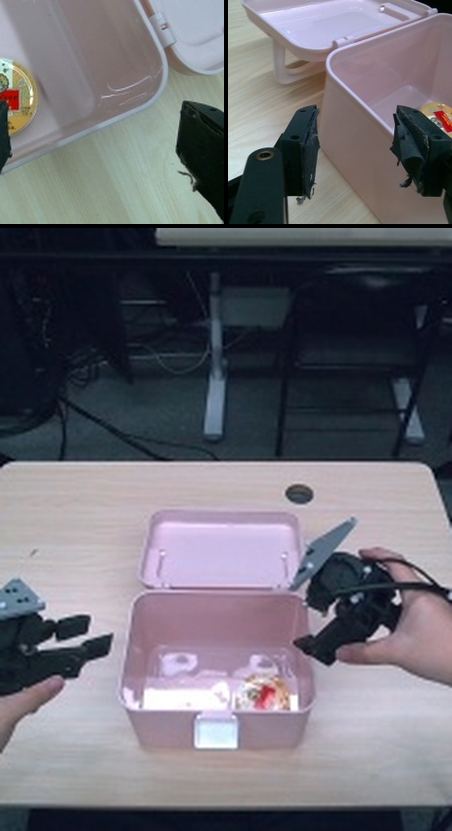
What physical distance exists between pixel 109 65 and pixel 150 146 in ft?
0.357

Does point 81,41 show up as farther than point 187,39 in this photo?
Yes

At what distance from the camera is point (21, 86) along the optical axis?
0.227 meters

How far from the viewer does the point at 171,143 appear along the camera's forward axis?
0.970ft

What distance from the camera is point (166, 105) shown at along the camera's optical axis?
0.298 meters

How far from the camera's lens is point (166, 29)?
0.512ft

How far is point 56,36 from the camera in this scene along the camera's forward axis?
267 mm

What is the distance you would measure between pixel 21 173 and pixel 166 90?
0.563 ft

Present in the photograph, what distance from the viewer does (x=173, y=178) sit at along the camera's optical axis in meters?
0.292

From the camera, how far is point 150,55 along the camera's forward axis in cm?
16.5

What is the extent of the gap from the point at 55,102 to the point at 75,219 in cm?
11.3

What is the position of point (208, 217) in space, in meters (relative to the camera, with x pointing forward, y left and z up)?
(0.299, -0.097, -0.108)

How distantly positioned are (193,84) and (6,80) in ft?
0.653

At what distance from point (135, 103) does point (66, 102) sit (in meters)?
0.120

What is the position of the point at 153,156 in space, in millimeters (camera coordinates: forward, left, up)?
(288, -41, -45)

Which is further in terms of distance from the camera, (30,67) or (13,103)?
(30,67)

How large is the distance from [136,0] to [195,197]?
218 mm

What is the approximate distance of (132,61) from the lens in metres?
0.183

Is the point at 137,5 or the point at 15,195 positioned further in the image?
the point at 15,195

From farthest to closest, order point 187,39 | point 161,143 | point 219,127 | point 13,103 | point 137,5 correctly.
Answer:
point 161,143 > point 13,103 > point 187,39 > point 137,5 > point 219,127

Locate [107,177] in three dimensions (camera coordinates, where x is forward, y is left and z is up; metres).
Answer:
(0.270, 0.005, -0.064)

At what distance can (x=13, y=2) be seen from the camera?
0.257 meters

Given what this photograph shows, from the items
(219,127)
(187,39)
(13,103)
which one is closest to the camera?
(219,127)
